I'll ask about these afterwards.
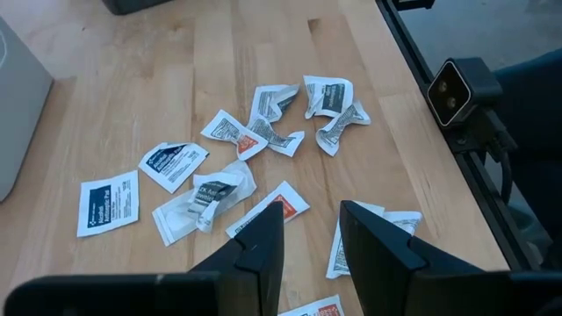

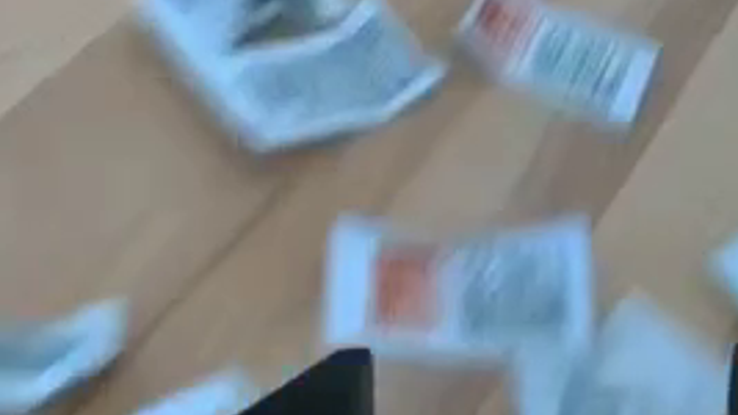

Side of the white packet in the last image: right.
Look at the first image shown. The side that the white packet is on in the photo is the left.
